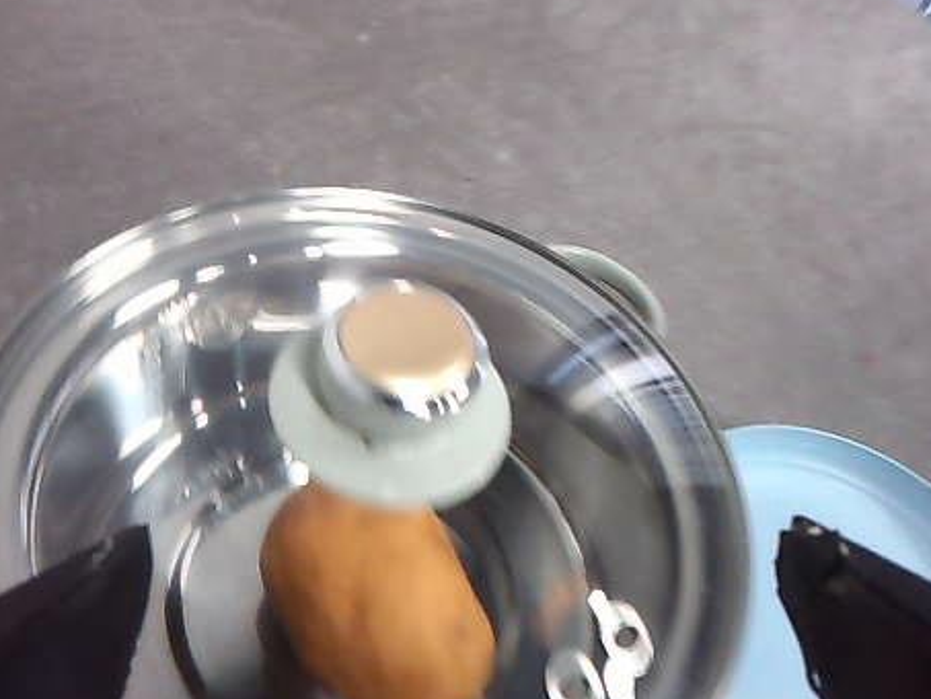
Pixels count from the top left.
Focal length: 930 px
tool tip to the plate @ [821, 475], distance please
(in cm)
I'd put it at 41.8 cm.

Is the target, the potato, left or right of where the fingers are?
Pretty sure it's left.

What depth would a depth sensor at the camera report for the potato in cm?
30.6 cm, roughly.

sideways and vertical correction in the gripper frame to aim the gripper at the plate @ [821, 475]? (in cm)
It's 18.9 cm to the right and 16.2 cm down in the gripper's frame.

